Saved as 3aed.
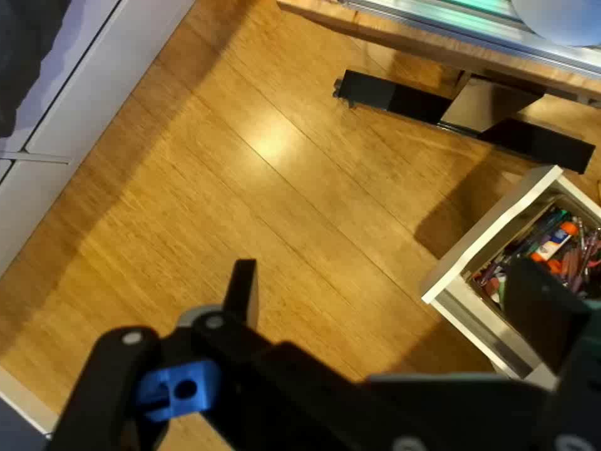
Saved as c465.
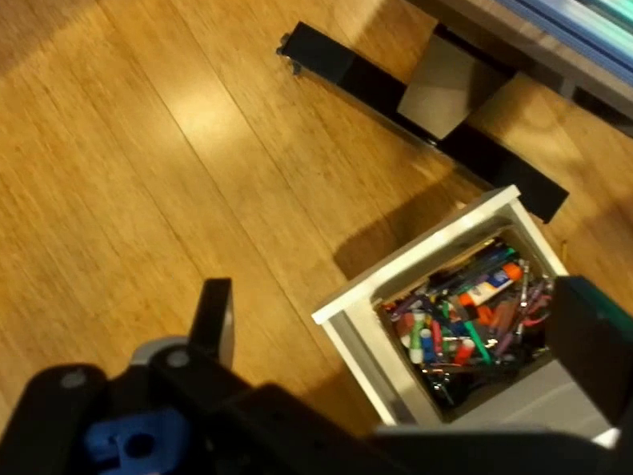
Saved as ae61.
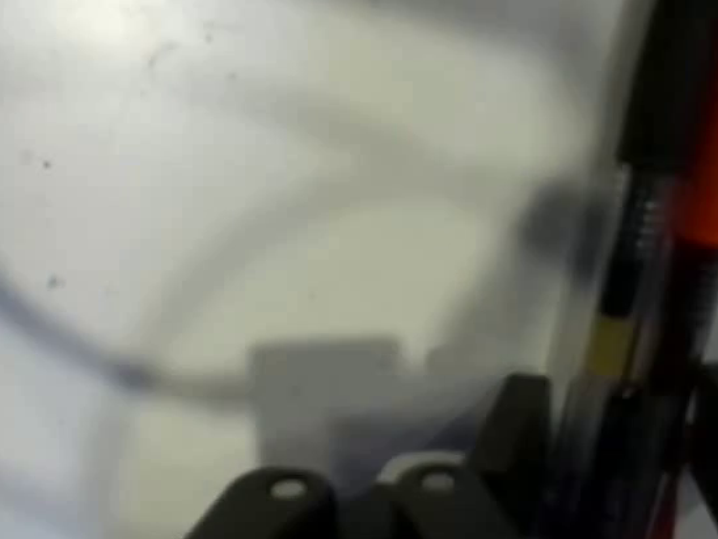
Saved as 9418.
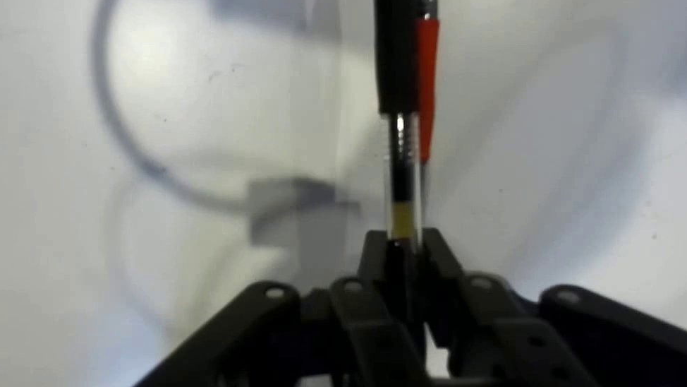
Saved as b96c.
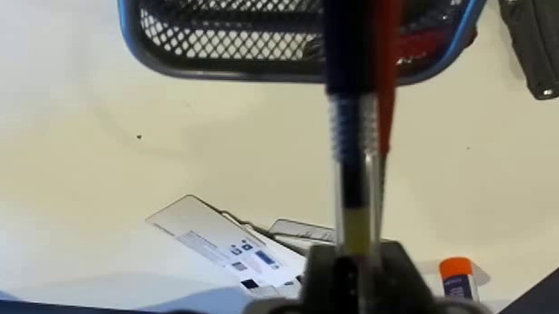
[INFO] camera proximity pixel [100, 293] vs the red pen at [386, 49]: The red pen at [386, 49]
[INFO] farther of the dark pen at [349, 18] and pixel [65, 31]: Pixel [65, 31]
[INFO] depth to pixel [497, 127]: 45 centimeters
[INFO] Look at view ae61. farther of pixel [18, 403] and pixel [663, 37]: Pixel [18, 403]
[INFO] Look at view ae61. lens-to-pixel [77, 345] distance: 16 centimeters
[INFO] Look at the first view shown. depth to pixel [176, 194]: 151 centimeters
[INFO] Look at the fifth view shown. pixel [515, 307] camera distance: 68 centimeters
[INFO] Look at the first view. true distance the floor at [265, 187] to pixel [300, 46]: 44 centimeters
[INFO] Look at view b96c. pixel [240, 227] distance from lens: 53 centimeters
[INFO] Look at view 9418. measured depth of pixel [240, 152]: 19 centimeters
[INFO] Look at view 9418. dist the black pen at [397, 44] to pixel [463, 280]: 6 centimeters
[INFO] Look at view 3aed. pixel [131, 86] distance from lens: 148 centimeters
